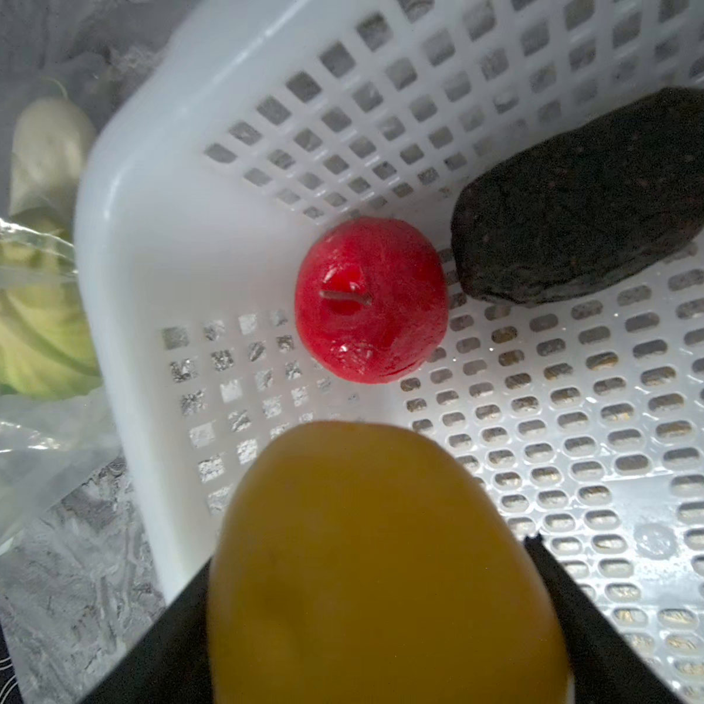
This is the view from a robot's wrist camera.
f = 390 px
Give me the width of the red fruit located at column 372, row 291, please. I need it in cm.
The red fruit located at column 372, row 291: about 5.5 cm.
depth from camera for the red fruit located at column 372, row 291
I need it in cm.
Close to 13.2 cm.
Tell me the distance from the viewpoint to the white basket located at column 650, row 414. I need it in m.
Around 0.146 m.
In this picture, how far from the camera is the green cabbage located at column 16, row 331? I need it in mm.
Maybe 187 mm.
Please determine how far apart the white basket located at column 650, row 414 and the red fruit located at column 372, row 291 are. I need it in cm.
Straight line: 11.2 cm.
